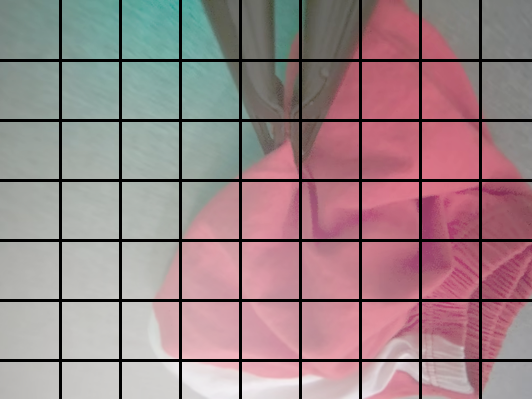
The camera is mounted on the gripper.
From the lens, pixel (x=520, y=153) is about fourteen centimetres away.
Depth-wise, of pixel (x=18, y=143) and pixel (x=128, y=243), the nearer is pixel (x=18, y=143).
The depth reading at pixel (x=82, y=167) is twelve centimetres.
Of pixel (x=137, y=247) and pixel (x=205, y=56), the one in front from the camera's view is pixel (x=205, y=56).
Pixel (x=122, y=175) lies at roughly twelve centimetres from the camera.
